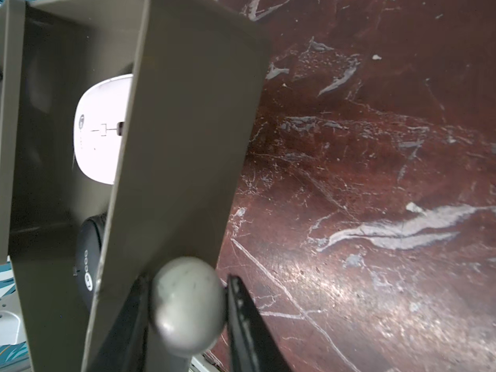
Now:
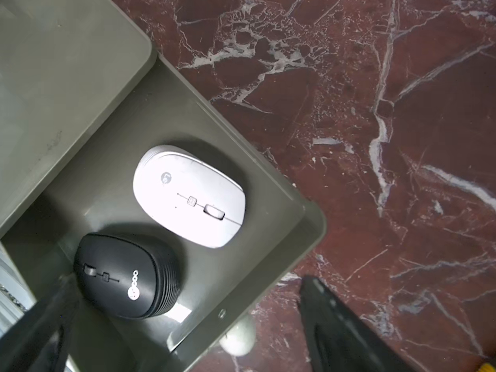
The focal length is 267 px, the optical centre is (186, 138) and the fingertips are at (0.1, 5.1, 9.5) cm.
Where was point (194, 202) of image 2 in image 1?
[105, 129]
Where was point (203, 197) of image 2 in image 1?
[111, 117]
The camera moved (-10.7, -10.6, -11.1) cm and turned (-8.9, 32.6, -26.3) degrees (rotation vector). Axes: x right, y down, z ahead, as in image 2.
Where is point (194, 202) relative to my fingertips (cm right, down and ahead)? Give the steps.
Match in image 1: (105, 129)
Lens distortion: small
Without the rotation = (105, 129) rotated by (8.9, -32.6, 26.3) degrees = (-92, -26)
Shift in x = -92 − 194 = -286 px
Pixels from centre = -92 − 186 = -278 px
Depth = (focal length × move right − pixels from centre × move ahead) ÷ shift = (267 × (-10.7) − (-278) × (-11.1)) ÷ (-286) = (-2856.9 − 3085.8) ÷ (-286) = -5942.7 ÷ (-286) = 20.8 cm
Right of the camera ≈ 0.7 cm
Down from the camera ≈ 4.7 cm
From the fingertips = (right, down, depth) − fingertips = (0.7, 4.7, 20.8) − (0.1, 5.1, 9.5) = (0.6, -0.4, 11.3) cm
Is that point where the fingertips would close? no
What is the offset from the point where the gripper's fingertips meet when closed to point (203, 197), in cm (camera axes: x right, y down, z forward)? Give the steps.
Match in image 1: (111, 117)
Lens distortion: small
Without the rotation = (111, 117) rotated by (8.9, -32.6, 26.3) degrees = (-73, -36)
Shift in x = -73 − 203 = -276 px
Pixels from centre = -73 − 186 = -259 px
Depth = (focal length × move right − pixels from centre × move ahead) ÷ shift = (267 × (-10.7) − (-259) × (-11.1)) ÷ (-276) = (-2856.9 − 2874.9) ÷ (-276) = -5731.8 ÷ (-276) = 20.8 cm
Right of the camera ≈ 1.3 cm
Down from the camera ≈ 4.3 cm
From the fingertips = (right, down, depth) − fingertips = (1.3, 4.3, 20.8) − (0.1, 5.1, 9.5) = (1.2, -0.8, 11.3) cm
Is that point where the fingertips would close? no
